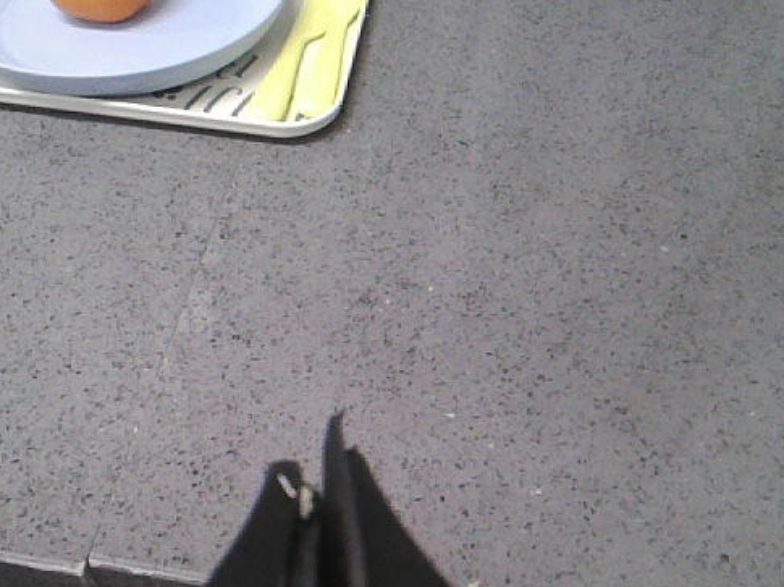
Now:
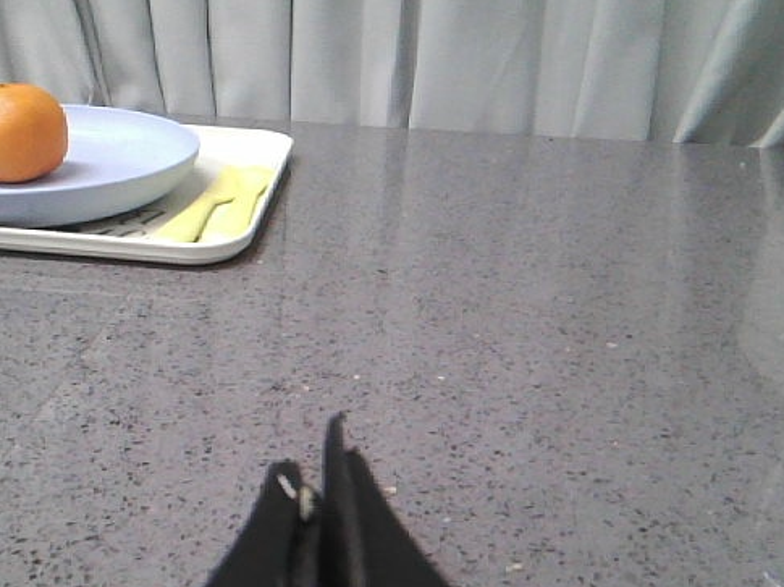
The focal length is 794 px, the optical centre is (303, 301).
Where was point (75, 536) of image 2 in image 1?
[218, 449]
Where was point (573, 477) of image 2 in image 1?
[598, 405]
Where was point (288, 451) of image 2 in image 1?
[372, 373]
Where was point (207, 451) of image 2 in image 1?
[309, 370]
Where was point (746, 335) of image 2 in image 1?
out of view
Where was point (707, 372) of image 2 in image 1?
[744, 285]
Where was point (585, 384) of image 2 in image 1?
[630, 298]
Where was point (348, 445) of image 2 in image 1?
[420, 366]
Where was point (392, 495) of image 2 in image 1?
[451, 419]
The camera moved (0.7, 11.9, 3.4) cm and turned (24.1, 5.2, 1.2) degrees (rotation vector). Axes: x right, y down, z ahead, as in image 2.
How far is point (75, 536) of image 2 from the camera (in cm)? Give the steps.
In image 1: (218, 449)
Lens distortion: small
With the camera's turn undone = (218, 449) rotated by (-24.1, -5.2, -1.2) degrees = (127, 859)
Parallax in y = 859 - 536 = 323 px
Pixels from centre = 859 - 301 = 558 px
Depth = (focal length × move down - pixels from centre × move ahead) / parallax = (794 × 11.9 - 558 × 3.4) / 323 = (9448.6 - 1897.2) / 323 = 7551.4 / 323 = 23.4 cm
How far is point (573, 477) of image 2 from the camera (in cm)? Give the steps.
In image 1: (598, 405)
Lens distortion: small
With the camera's turn undone = (598, 405) rotated by (-24.1, -5.2, -1.2) degrees = (563, 772)
Parallax in y = 772 - 477 = 295 px
Pixels from centre = 772 - 301 = 471 px
Depth = (focal length × move down - pixels from centre × move ahead) / parallax = (794 × 11.9 - 471 × 3.4) / 295 = (9448.6 - 1601.4) / 295 = 7847.2 / 295 = 26.6 cm
